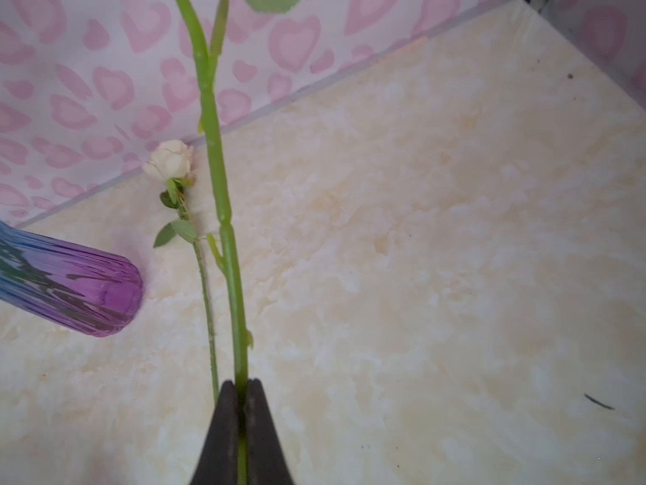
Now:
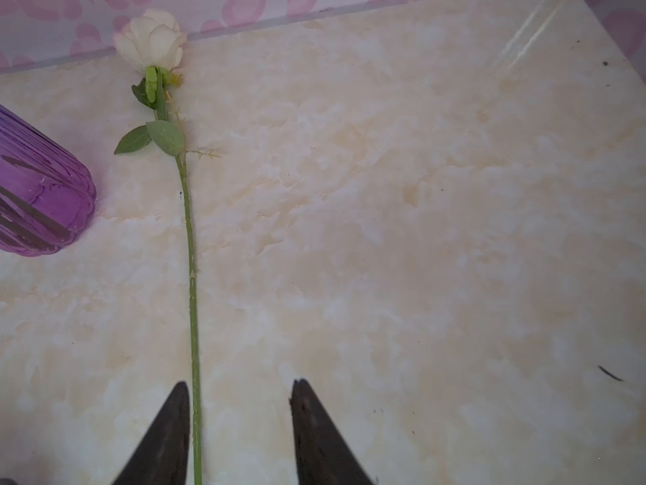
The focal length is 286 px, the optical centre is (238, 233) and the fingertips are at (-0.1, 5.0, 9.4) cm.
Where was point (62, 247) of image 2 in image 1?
[123, 326]
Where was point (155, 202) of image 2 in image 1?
[182, 282]
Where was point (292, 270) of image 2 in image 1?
[286, 326]
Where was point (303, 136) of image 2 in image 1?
[287, 207]
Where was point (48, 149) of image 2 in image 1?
[104, 263]
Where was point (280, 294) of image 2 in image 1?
[278, 348]
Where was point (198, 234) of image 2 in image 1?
[213, 304]
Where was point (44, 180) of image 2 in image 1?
[105, 283]
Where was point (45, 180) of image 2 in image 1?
[105, 283]
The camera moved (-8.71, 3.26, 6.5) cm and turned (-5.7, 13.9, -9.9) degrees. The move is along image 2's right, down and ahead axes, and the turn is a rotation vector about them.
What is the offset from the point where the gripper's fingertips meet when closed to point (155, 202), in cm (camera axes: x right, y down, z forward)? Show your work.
In image 1: (182, 282)
Lens distortion: small
Corrected for the turn = (182, 282) rotated by (5.7, -13.9, 9.9) degrees = (100, 239)
Shift in x = 100 − 155 = -55 px
Pixels from centre = 100 − 238 = -138 px
Depth = (focal length × move right − pixels from centre × move ahead) ÷ shift = (286 × (-8.71) − (-138) × 6.5) ÷ (-55) = (-2491.06 − (-897)) ÷ (-55) = -1594.06 ÷ (-55) = 29.0 cm
Right of the camera = (x − centre x) × depth ÷ focal length = (155 − 238) × 29.0 ÷ 286 = -8.4 cm
Down from the camera = (y − centre y) × depth ÷ focal length = (202 − 233) × 29.0 ÷ 286 = -3.1 cm
From the fingertips = (right, down, depth) − fingertips = (-8.4, -3.1, 29.0) − (-0.1, 5.0, 9.4) = (-8.3, -8.1, 19.6) cm
Between the fingers? no
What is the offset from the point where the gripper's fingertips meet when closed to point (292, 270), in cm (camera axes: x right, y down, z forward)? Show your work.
In image 1: (286, 326)
Lens distortion: small
Corrected for the turn = (286, 326) rotated by (5.7, -13.9, 9.9) degrees = (202, 296)
Shift in x = 202 − 292 = -90 px
Pixels from centre = 202 − 238 = -36 px
Depth = (focal length × move right − pixels from centre × move ahead) ÷ shift = (286 × (-8.71) − (-36) × 6.5) ÷ (-90) = (-2491.06 − (-234)) ÷ (-90) = -2257.06 ÷ (-90) = 25.1 cm
Right of the camera ≈ 4.7 cm
Down from the camera ≈ 3.0 cm
From the fingertips = (right, down, depth) − fingertips = (4.7, 3.0, 25.1) − (-0.1, 5.0, 9.4) = (4.8, -2.0, 15.7) cm
Between the fingers? no
